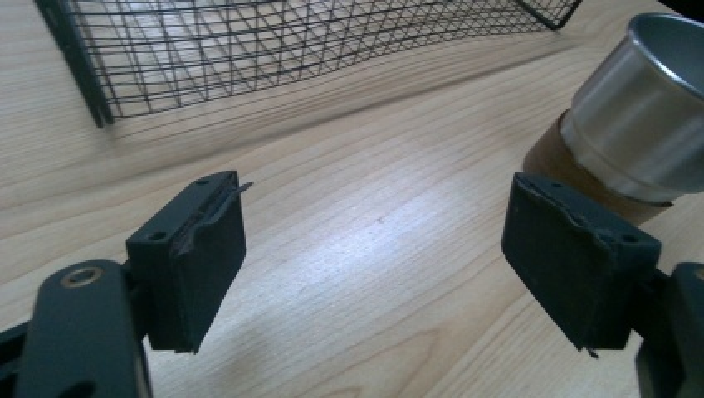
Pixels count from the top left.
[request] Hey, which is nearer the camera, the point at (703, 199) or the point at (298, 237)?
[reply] That's the point at (298, 237).
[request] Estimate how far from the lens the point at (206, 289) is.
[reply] I'd say 8.1cm.
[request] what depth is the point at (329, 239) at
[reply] Looks like 16.2cm.
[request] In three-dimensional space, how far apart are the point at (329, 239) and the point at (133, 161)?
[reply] Close to 9.7cm.
